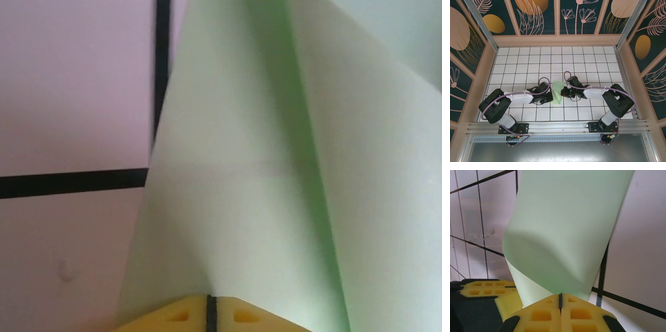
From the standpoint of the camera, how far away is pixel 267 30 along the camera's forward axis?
0.086m

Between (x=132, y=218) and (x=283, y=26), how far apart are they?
2.08 inches

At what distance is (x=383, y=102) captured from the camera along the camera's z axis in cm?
8.7

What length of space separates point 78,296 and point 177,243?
0.023m

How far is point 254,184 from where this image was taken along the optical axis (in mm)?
93

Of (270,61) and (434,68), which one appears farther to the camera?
(434,68)

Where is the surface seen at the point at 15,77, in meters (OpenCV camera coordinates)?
(-0.034, -0.015, 0.065)

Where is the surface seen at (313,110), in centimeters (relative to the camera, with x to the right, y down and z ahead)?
(2.2, -1.3, 9.3)

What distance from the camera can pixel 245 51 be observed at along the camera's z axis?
8.5 cm

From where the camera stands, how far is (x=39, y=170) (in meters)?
0.069

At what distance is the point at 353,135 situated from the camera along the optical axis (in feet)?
0.294

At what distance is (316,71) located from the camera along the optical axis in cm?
8.9

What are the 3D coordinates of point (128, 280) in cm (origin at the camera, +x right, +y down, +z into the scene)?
(-2.0, 2.4, 8.3)

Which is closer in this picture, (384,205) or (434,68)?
(384,205)

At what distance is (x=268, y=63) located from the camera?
3.47 inches

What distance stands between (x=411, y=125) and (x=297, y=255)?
1.67 inches

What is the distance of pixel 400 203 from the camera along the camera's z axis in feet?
0.301

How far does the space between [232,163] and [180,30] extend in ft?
0.100

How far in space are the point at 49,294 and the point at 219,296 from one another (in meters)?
0.037
